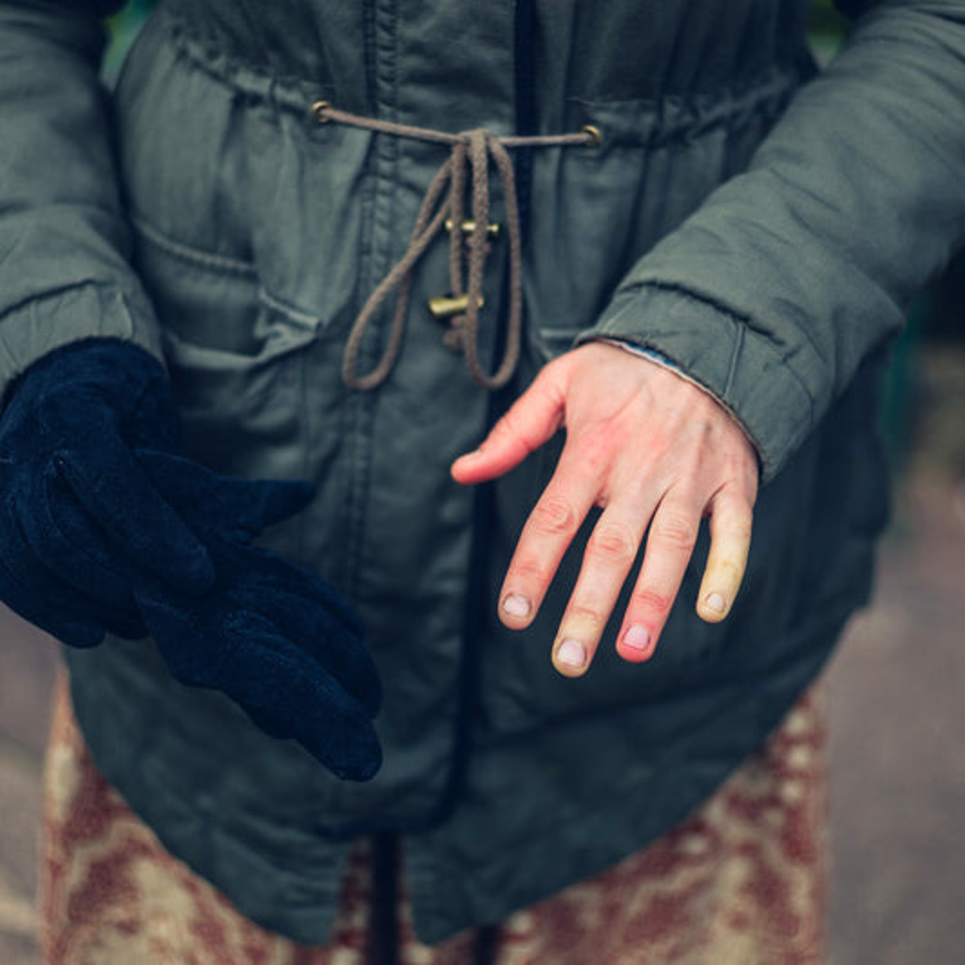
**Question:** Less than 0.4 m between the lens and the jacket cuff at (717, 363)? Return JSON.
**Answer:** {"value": false}

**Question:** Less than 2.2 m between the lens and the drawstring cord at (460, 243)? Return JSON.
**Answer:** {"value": true}

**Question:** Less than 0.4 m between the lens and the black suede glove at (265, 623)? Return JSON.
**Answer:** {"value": false}

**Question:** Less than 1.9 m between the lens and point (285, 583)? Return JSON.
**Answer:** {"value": true}

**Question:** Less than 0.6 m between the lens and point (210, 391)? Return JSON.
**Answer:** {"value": false}

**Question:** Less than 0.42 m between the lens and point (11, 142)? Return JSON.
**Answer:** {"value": false}

